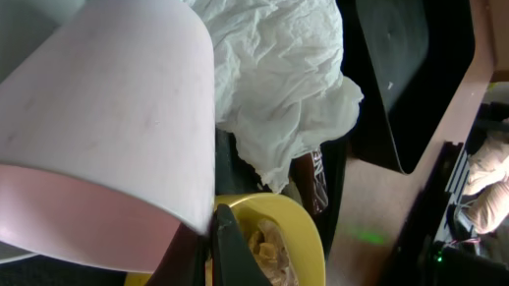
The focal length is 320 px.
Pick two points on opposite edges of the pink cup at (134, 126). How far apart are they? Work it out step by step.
Actual size ~ 9.8 cm
Endpoints: (15, 246), (212, 49)
Size in the image = sqrt((212 - 15)**2 + (246 - 49)**2) = 279 px
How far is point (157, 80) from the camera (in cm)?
9.2
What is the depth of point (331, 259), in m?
0.287
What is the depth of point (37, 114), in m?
0.075
